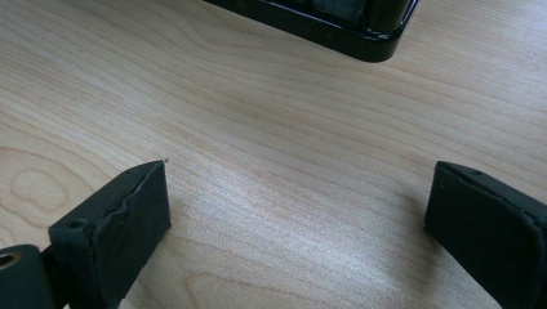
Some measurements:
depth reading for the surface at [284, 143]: 0.112 metres.
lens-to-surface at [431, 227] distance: 0.091 metres.
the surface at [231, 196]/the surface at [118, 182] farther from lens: The surface at [231, 196].
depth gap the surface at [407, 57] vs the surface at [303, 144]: 0.022 metres.
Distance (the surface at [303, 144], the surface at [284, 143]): 0.008 metres.
